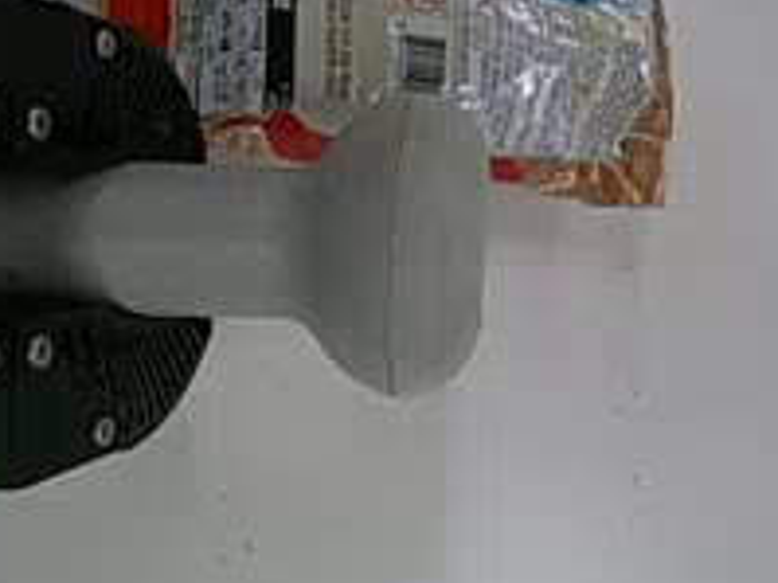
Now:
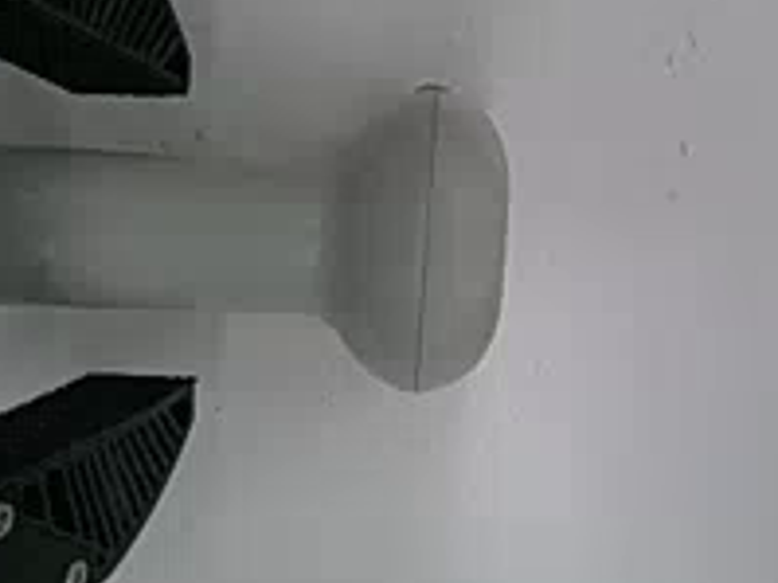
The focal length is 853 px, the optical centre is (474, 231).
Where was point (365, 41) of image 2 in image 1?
[371, 449]
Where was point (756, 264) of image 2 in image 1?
[712, 571]
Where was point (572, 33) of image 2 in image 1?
[534, 409]
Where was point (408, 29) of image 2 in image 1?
[404, 433]
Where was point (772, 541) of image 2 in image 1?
out of view
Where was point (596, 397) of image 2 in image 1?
out of view
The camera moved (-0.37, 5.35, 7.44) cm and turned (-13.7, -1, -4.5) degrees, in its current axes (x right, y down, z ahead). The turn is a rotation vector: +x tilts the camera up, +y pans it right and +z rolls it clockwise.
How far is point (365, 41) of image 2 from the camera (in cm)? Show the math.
Match in image 1: (371, 449)
Lens distortion: small
With the camera's turn undone = (371, 449) rotated by (13.7, 1, 4.5) degrees = (381, 233)
Disparity in y = 233 − 41 = 192 px
Pixels from centre = 233 − 231 = 2 px
Depth = (focal length × move down − pixels from centre × move ahead) ÷ disparity = (853 × 5.35 − 2 × 7.44) ÷ 192 = (4563.55 − 14.88) ÷ 192 = 4548.67 ÷ 192 = 23.7 cm
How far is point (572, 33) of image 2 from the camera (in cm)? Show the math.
Match in image 1: (534, 409)
Lens distortion: small
With the camera's turn undone = (534, 409) rotated by (13.7, 1, 4.5) degrees = (542, 207)
Disparity in y = 207 − 33 = 174 px
Pixels from centre = 207 − 231 = -24 px
Depth = (focal length × move down − pixels from centre × move ahead) ÷ disparity = (853 × 5.35 − (-24) × 7.44) ÷ 174 = (4563.55 − (-178.56)) ÷ 174 = 4742.11 ÷ 174 = 27.3 cm
